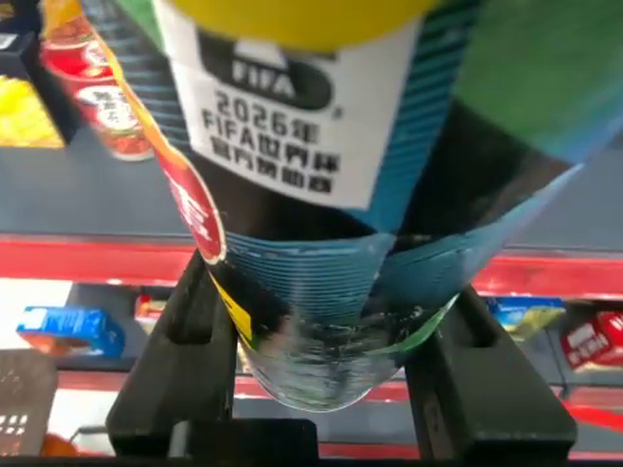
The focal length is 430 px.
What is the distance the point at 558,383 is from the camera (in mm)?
716

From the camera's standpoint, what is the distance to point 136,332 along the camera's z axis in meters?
0.695

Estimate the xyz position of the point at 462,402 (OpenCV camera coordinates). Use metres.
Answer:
(0.025, 0.029, 0.073)

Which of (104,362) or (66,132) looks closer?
(66,132)

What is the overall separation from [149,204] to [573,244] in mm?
358

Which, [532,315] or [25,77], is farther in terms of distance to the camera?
[532,315]

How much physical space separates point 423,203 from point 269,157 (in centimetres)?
1.8

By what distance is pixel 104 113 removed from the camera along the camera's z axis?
1.064 feet

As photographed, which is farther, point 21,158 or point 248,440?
point 21,158

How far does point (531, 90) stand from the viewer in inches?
1.49

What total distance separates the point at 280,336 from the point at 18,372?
0.361 meters

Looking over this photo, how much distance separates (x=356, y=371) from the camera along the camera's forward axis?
0.296 ft

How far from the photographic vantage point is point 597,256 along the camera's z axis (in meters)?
0.371

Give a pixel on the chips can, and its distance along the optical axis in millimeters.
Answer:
(318, 195), 47 millimeters

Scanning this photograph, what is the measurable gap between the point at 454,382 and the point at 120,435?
0.189ft

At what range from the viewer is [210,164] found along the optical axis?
0.153 feet

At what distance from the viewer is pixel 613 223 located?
0.394 m

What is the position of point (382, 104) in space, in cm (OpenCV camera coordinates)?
(0.6, -1.1, 3.8)
